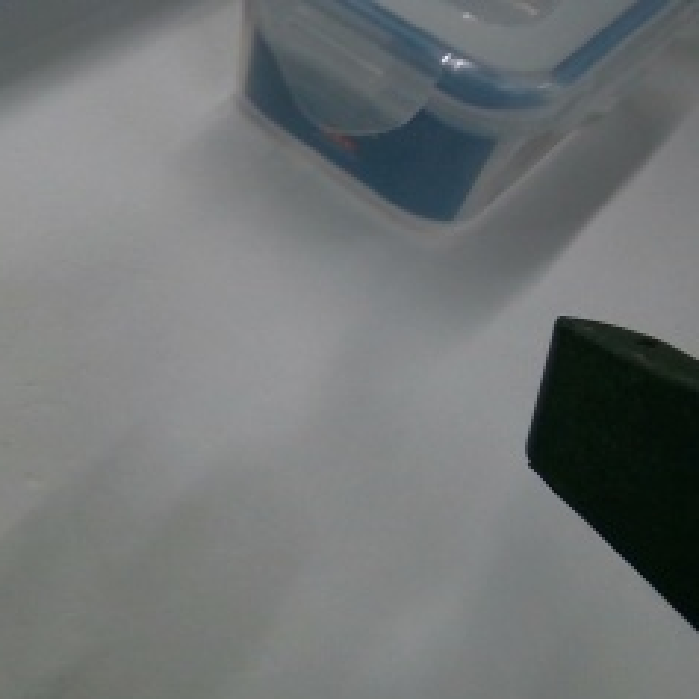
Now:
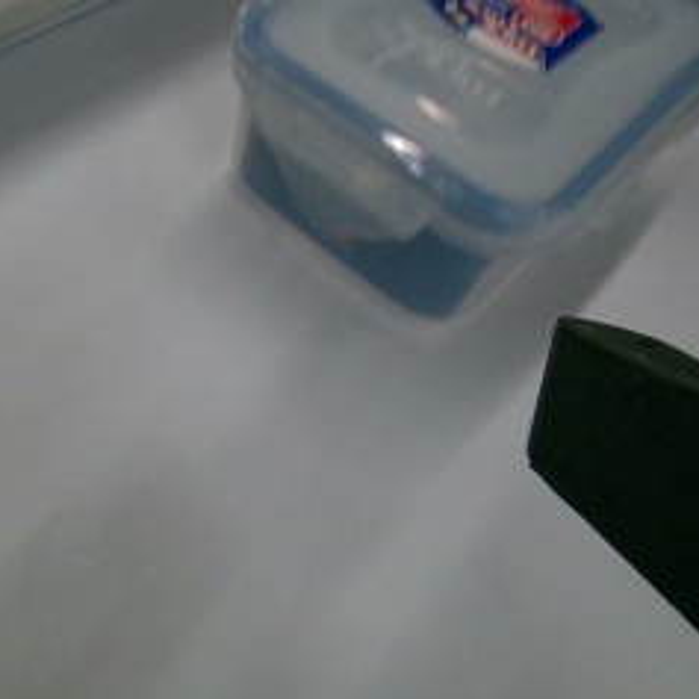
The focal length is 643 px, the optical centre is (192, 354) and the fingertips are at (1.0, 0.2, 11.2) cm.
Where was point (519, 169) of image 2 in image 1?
[517, 45]
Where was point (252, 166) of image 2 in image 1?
[255, 79]
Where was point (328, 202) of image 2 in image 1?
[328, 97]
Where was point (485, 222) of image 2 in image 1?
[485, 97]
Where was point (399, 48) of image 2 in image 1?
out of view
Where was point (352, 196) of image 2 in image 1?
[350, 85]
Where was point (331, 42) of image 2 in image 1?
out of view
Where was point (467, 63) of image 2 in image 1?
out of view
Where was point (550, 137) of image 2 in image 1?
[550, 16]
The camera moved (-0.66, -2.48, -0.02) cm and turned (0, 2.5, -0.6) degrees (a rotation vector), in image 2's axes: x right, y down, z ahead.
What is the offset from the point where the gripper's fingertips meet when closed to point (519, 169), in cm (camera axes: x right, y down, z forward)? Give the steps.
Same point in image 1: (517, 45)
Lens distortion: small
Corrected for the turn = (517, 45) rotated by (0, -2.5, 0.6) degrees = (486, 55)
Parallax in y = 55 - 169 = -114 px
Pixels from centre = 55 - 354 = -299 px
Depth = (focal length * move down - pixels from centre * move ahead) / parallax = (643 * (-2.48) - (-299) * (-0.02)) / (-114) = (-1594.64 - 5.98) / (-114) = -1600.62 / (-114) = 14.0 cm
Right of the camera = (x - centre x) * depth / focal length = (519 - 192) * 14.0 / 643 = 7.1 cm
Down from the camera = (y - centre y) * depth / focal length = (169 - 354) * 14.0 / 643 = -4.0 cm
From the fingertips = (right, down, depth) - fingertips = (7.1, -4.0, 14.0) - (1.0, 0.2, 11.2) = (6.1, -4.2, 2.8) cm
If I closed now, would that point be between the fingertips? no
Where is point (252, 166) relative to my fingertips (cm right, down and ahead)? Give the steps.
Same point in image 1: (255, 79)
Lens distortion: small
Corrected for the turn = (255, 79) rotated by (0, -2.5, 0.6) degrees = (230, 80)
Parallax in y = 80 - 166 = -86 px
Pixels from centre = 80 - 354 = -274 px
Depth = (focal length * move down - pixels from centre * move ahead) / parallax = (643 * (-2.48) - (-274) * (-0.02)) / (-86) = (-1594.64 - 5.48) / (-86) = -1600.12 / (-86) = 18.6 cm
Right of the camera = (x - centre x) * depth / focal length = (252 - 192) * 18.6 / 643 = 1.7 cm
Down from the camera = (y - centre y) * depth / focal length = (166 - 354) * 18.6 / 643 = -5.4 cm
From the fingertips = (right, down, depth) - fingertips = (1.7, -5.4, 18.6) - (1.0, 0.2, 11.2) = (0.7, -5.6, 7.4) cm
If I closed now, would that point be between the fingertips? no
